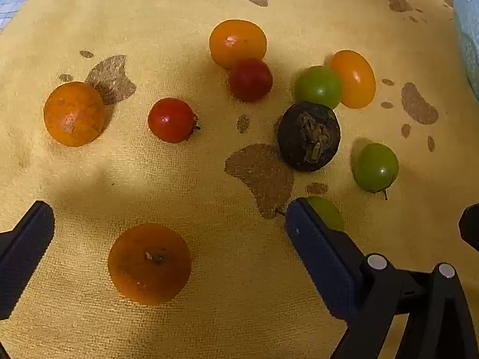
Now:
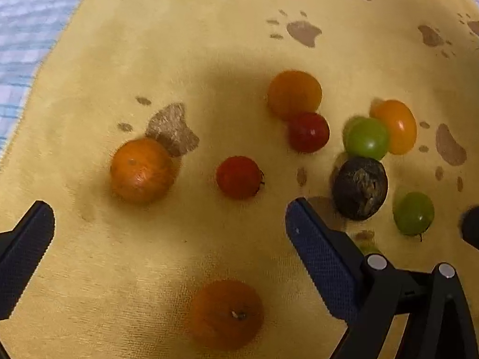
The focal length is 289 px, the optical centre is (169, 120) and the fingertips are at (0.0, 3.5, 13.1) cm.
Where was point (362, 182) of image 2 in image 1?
[307, 126]
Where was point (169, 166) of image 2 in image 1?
[100, 108]
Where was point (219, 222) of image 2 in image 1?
[148, 164]
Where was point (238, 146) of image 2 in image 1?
[176, 94]
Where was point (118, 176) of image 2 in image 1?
[49, 117]
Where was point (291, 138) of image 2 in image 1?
[232, 85]
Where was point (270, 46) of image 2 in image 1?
[220, 5]
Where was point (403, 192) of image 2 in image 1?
[361, 144]
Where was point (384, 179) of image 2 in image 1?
[334, 126]
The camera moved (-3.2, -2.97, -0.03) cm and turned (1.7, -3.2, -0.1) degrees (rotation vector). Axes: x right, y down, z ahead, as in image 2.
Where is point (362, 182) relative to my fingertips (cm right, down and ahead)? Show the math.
Same point in image 1: (307, 126)
Lens distortion: too large to triangulate
Depth by eye ≈ 14.2 cm
Right of the camera ≈ 11.6 cm
Down from the camera ≈ 3.7 cm
Offset = (right, down, depth) - fingertips = (11.6, 3.7, 14.2) - (0.0, 3.5, 13.1) = (11.6, 0.2, 1.1) cm
Is that point where the fingertips would close? no
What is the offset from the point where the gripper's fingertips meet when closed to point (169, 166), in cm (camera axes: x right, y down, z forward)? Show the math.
Same point in image 1: (100, 108)
Lens distortion: small
Without the rotation = (100, 108) rotated by (-1.7, 3.2, 0.1) degrees = (117, 117)
Shift in x = 117 - 169 = -52 px
Pixels from centre = 117 - 169 = -52 px
Depth = (focal length * move right - pixels from centre * move ahead) / shift = (289 * (-3.2) - (-52) * (-0.03)) / (-52) = (-924.8 - 1.56) / (-52) = -926.36 / (-52) = 17.8 cm
Right of the camera = (x - centre x) * depth / focal length = (169 - 169) * 17.8 / 289 = 0.0 cm
Down from the camera = (y - centre y) * depth / focal length = (166 - 120) * 17.8 / 289 = 2.8 cm
Offset = (right, down, depth) - fingertips = (0.0, 2.8, 17.8) - (0.0, 3.5, 13.1) = (0.0, -0.7, 4.7) cm
Is that point where the fingertips would close? no
